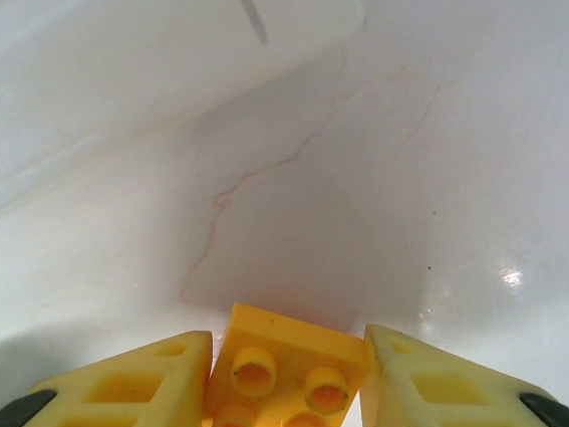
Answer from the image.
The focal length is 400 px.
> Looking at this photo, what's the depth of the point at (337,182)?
9.6 cm.
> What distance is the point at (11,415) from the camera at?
5.8 cm.
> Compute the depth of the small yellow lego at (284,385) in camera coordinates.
8.8 cm.
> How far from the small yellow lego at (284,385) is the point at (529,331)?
6.5 cm.
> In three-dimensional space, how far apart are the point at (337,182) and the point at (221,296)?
4.3 cm.
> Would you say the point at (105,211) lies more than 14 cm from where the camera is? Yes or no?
No.
